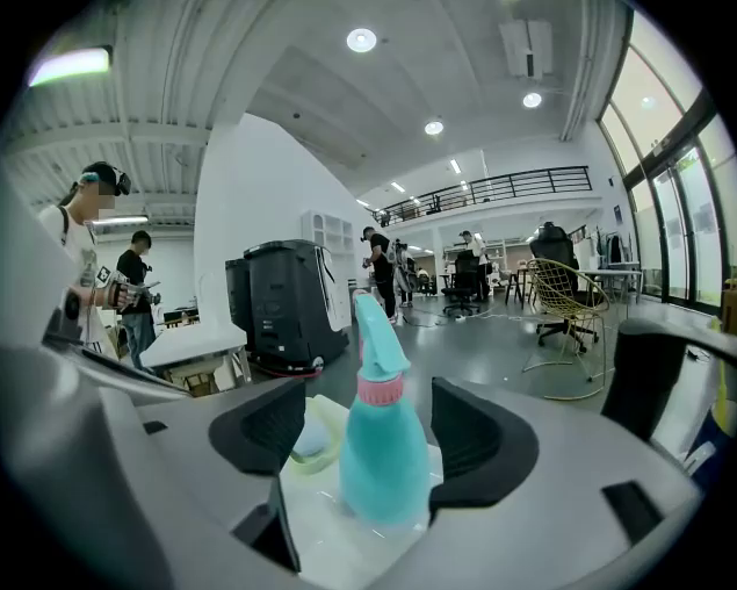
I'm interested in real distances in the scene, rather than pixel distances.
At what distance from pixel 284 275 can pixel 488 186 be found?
6230 mm

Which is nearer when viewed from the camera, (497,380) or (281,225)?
(497,380)

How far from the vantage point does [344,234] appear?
305.5cm

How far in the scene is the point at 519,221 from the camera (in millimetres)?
4034

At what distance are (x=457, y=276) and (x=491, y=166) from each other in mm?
5144

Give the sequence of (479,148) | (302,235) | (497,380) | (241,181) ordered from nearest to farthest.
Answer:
1. (497,380)
2. (241,181)
3. (302,235)
4. (479,148)

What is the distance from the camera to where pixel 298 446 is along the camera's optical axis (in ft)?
0.565

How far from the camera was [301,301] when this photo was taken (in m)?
1.193

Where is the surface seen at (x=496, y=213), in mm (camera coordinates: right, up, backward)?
(3670, 2338, -4094)

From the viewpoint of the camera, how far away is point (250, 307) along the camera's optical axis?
59.86 inches

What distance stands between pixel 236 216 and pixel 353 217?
2.307 m

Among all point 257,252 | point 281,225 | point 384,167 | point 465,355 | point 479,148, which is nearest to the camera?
point 257,252

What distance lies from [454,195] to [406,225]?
6.616 feet

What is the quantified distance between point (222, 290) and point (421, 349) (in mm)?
1808

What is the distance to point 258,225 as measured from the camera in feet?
6.336

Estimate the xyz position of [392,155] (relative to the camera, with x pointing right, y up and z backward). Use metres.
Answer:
(0.897, 5.061, -5.285)

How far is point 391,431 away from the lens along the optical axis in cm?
10.0

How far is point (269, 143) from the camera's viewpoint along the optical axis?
202.2 centimetres

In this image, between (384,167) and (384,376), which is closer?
(384,376)

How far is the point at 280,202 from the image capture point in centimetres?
221.8

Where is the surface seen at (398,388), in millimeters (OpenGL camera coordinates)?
(20, -61, -106)

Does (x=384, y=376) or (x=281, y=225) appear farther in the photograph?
(x=281, y=225)

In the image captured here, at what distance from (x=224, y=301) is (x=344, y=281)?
1.647 meters
